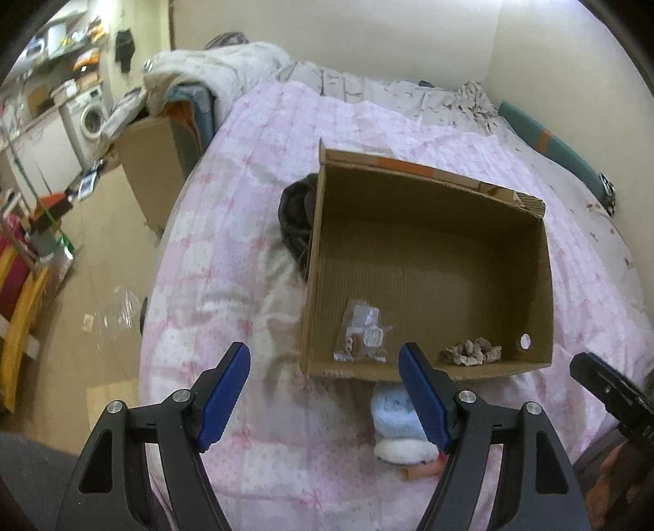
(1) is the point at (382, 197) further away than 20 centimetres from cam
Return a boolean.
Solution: true
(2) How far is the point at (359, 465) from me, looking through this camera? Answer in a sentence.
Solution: The estimated depth of the point at (359, 465) from the camera is 19.6 centimetres.
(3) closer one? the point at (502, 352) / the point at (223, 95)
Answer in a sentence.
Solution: In the comparison between the point at (502, 352) and the point at (223, 95), the closer to the camera is the point at (502, 352).
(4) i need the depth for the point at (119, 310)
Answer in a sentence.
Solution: The depth at the point at (119, 310) is 77.0 centimetres.
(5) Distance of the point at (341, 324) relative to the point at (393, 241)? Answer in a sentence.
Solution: The 3D distance between the point at (393, 241) and the point at (341, 324) comes to 12.5 centimetres.
